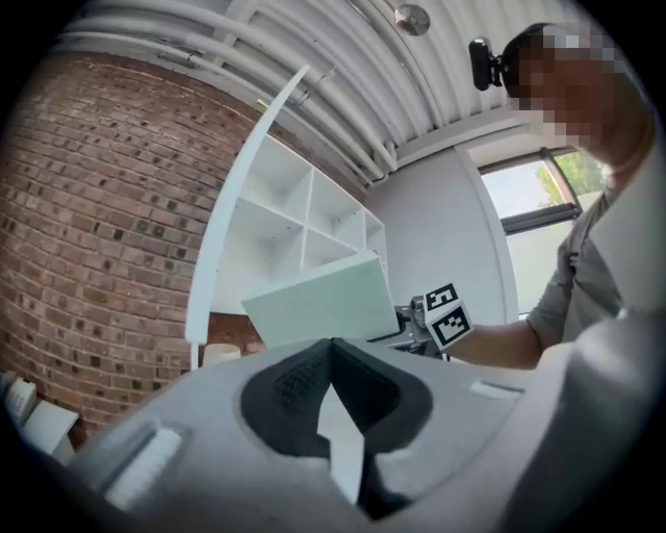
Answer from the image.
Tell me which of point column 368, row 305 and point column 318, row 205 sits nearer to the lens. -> Point column 368, row 305
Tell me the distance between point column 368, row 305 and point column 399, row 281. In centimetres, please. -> 120.1 centimetres
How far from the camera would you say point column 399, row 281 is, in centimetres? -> 130.6 centimetres
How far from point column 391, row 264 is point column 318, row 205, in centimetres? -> 85.9 centimetres
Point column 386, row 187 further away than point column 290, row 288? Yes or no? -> Yes
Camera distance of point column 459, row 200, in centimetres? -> 105.4 centimetres
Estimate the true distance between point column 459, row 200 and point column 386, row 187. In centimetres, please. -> 76.4 centimetres
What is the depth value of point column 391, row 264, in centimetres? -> 138.1 centimetres
